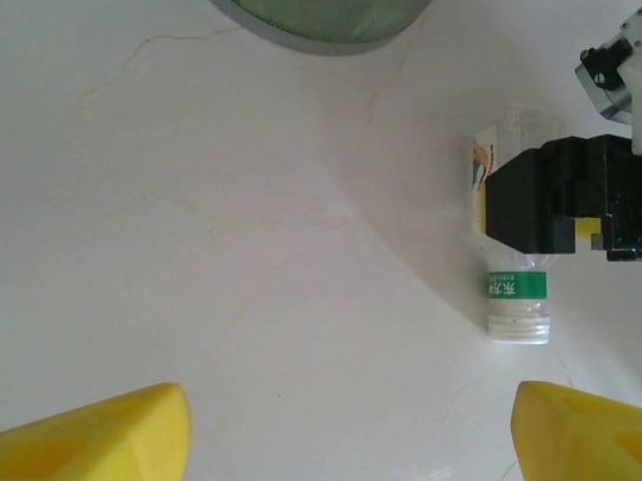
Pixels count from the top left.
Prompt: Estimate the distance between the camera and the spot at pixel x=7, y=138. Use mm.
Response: 261

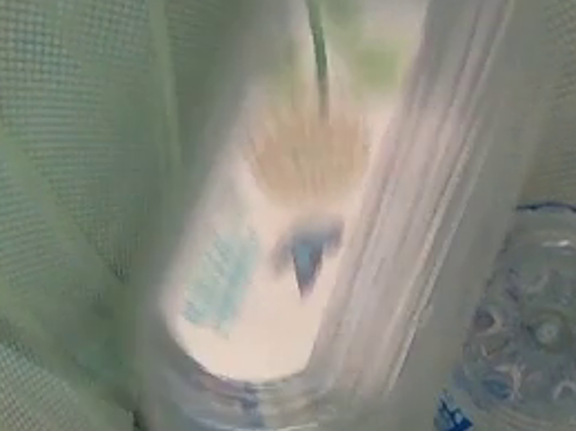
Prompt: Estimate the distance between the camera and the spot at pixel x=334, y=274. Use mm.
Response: 190

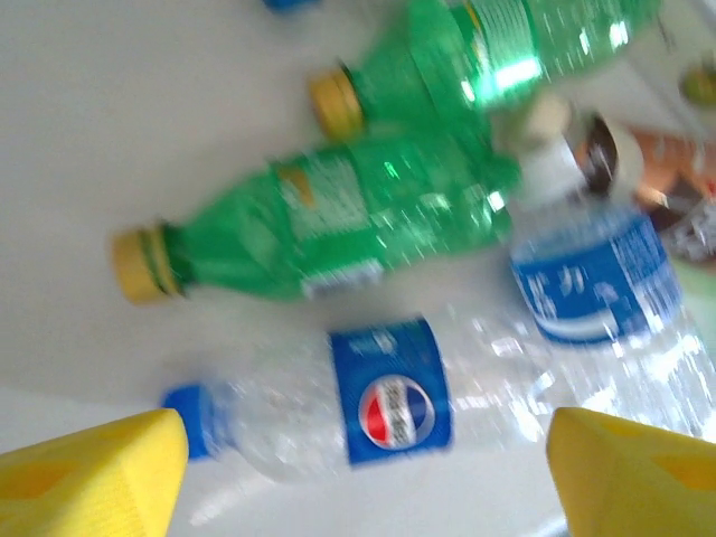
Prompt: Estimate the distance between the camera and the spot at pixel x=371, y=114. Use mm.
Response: 194

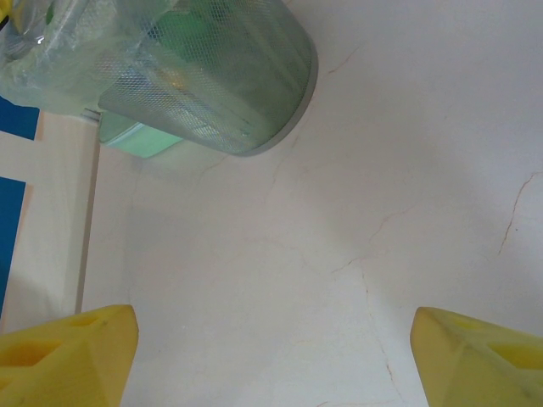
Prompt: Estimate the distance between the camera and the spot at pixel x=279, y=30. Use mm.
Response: 372

